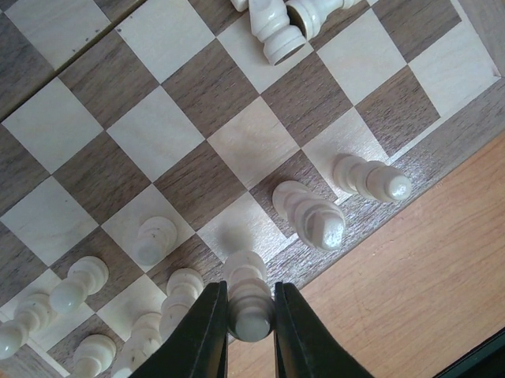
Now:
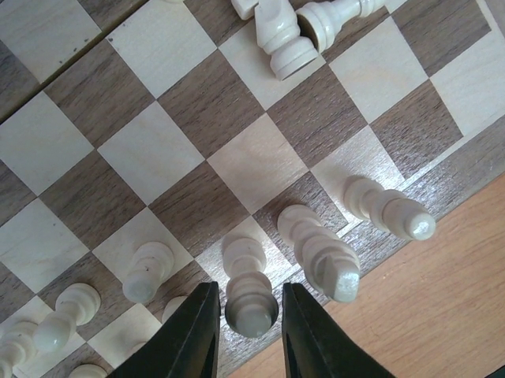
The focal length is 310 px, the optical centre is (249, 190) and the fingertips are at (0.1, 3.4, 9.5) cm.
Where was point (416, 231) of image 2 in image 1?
[395, 193]
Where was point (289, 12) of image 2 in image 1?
[279, 3]
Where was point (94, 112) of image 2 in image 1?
[104, 96]
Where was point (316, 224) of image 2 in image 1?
[307, 193]
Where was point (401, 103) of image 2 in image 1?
[382, 86]
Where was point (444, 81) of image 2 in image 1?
[421, 66]
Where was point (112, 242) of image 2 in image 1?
[120, 216]
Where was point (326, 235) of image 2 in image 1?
[315, 199]
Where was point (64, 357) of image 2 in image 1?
[74, 327]
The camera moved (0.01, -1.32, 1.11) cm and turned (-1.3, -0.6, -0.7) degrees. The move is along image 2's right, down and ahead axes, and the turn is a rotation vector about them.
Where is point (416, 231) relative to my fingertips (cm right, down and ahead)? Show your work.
Match in image 1: (395, 193)
Lens distortion: small
Corrected for the turn = (395, 193) rotated by (1.3, 0.6, 0.7) degrees = (399, 188)
Parallax in y = 188 − 231 = -43 px
Pixels from centre = 188 − 190 = -2 px
Depth = (focal length × move down − pixels from centre × move ahead) ÷ parallax = (310 × (-1.32) − (-2) × 1.11) ÷ (-43) = (-409.2 − (-2.22)) ÷ (-43) = -406.98 ÷ (-43) = 9.5 cm
Right of the camera = (x − centre x) × depth ÷ focal length = (416 − 249) × 9.5 ÷ 310 = 5.1 cm
Down from the camera = (y − centre y) × depth ÷ focal length = (231 − 190) × 9.5 ÷ 310 = 1.3 cm
Offset = (right, down, depth) − fingertips = (5.1, 1.3, 9.5) − (0.1, 3.4, 9.5) = (5.0, -2.1, 0.0) cm
If I closed now, would that point be between the fingertips? no
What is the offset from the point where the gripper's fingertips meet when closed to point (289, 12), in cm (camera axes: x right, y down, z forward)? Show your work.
Match in image 1: (279, 3)
Lens distortion: small
Corrected for the turn = (279, 3) rotated by (1.3, 0.6, 0.7) degrees = (285, -7)
Parallax in y = -7 − 12 = -19 px
Pixels from centre = -7 − 190 = -197 px
Depth = (focal length × move down − pixels from centre × move ahead) ÷ parallax = (310 × (-1.32) − (-197) × 1.11) ÷ (-19) = (-409.2 − (-218.67)) ÷ (-19) = -190.53 ÷ (-19) = 10.0 cm
Right of the camera = (x − centre x) × depth ÷ focal length = (289 − 249) × 10.0 ÷ 310 = 1.3 cm
Down from the camera = (y − centre y) × depth ÷ focal length = (12 − 190) × 10.0 ÷ 310 = -5.7 cm
Offset = (right, down, depth) − fingertips = (1.3, -5.7, 10.0) − (0.1, 3.4, 9.5) = (1.2, -9.1, 0.5) cm
If I closed now, would that point be between the fingertips? no
